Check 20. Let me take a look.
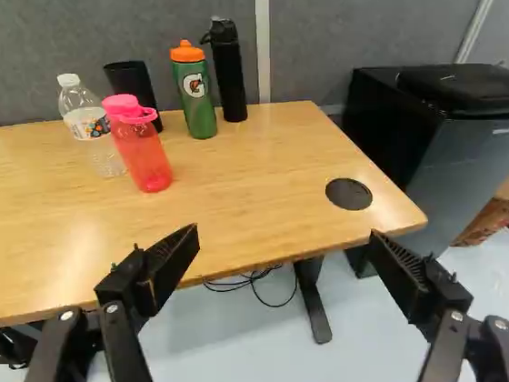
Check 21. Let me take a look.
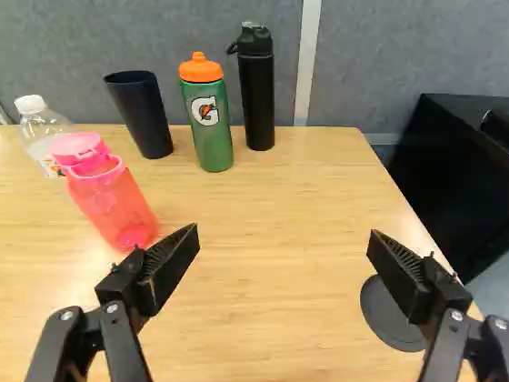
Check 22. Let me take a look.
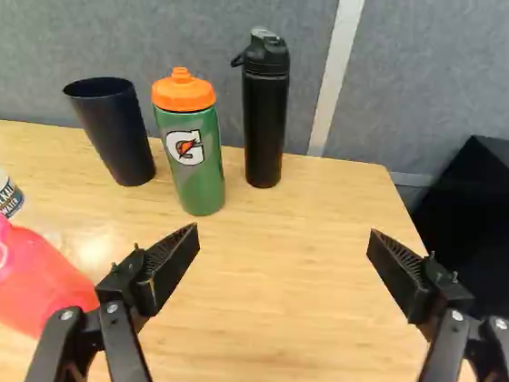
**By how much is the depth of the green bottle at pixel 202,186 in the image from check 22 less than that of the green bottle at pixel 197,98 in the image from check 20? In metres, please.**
0.191 meters.

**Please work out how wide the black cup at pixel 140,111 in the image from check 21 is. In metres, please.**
0.084 meters.

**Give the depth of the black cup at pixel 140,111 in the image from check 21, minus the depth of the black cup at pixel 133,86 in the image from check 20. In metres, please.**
-0.082 meters.

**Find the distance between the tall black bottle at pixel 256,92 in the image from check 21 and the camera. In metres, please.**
0.449 meters.

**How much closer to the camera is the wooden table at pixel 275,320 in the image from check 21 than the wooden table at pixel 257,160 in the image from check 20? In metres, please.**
0.258 meters.

